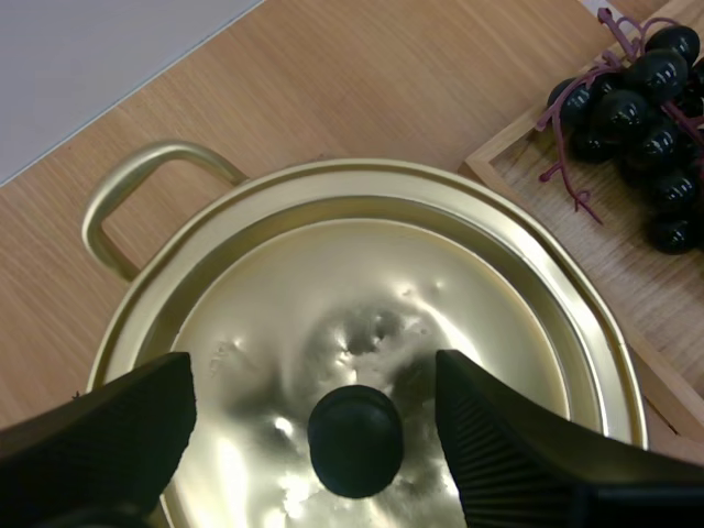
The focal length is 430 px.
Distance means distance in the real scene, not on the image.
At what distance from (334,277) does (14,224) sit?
0.623ft

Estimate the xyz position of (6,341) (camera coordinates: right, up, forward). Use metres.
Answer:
(-0.175, -0.039, 0.210)

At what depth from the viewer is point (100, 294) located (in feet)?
0.700

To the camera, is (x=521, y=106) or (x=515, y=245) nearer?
(x=515, y=245)

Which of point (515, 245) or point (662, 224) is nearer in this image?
point (515, 245)

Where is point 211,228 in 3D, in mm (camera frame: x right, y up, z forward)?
(-48, 11, 140)

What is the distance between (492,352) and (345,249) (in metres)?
0.058

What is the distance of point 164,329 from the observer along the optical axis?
138 millimetres

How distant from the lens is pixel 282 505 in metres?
0.126

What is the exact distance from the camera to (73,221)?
0.723ft

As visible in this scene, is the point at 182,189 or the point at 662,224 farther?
the point at 182,189

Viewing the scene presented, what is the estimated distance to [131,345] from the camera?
136 millimetres

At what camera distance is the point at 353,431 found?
0.105 m

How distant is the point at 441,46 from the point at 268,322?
183 millimetres

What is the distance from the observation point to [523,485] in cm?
6.5

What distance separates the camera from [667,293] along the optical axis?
0.200m

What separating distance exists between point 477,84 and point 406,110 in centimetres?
4.2
